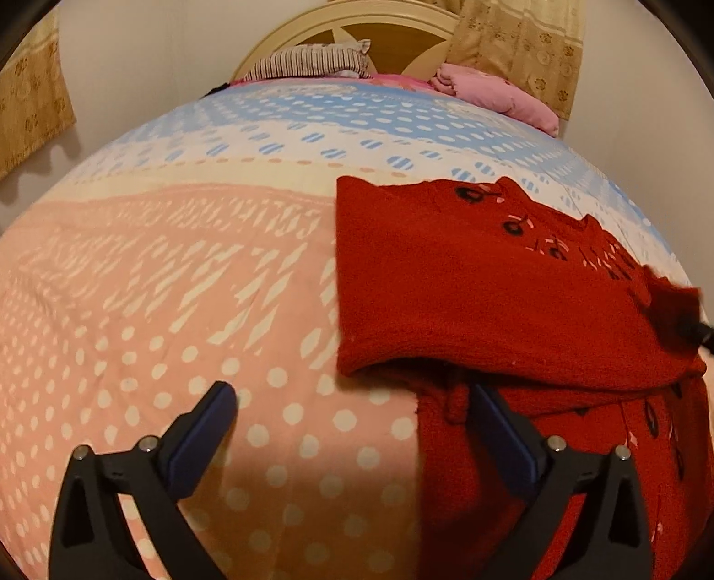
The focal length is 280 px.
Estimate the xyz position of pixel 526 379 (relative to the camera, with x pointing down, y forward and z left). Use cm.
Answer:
(4.0, 10.8, -7.9)

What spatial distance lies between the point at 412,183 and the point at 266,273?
0.161 m

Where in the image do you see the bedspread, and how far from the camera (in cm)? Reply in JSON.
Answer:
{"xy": [173, 289], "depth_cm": 14.6}

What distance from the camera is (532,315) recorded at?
127mm

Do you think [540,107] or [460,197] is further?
[540,107]

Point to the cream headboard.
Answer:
(356, 18)

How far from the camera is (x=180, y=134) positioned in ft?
1.221

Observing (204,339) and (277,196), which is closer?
(204,339)

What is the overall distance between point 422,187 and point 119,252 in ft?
0.878

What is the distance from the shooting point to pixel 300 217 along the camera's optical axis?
20.0cm

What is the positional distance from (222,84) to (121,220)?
1835 millimetres

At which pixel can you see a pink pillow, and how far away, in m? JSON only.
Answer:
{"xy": [494, 92], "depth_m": 0.846}

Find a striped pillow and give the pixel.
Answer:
(310,60)

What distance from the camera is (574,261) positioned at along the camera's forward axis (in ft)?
0.654

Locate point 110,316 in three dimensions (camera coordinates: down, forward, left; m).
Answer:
(0.014, 0.125, 0.154)

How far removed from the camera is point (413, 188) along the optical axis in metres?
0.236

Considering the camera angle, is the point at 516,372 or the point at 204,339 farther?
the point at 204,339

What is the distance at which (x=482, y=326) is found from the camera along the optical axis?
118 mm

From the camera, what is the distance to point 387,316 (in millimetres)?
125

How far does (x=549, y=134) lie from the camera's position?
89.7 centimetres

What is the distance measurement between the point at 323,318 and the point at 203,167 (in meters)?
0.246

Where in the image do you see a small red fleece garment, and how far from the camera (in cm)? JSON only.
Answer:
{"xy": [485, 284], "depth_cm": 14.1}
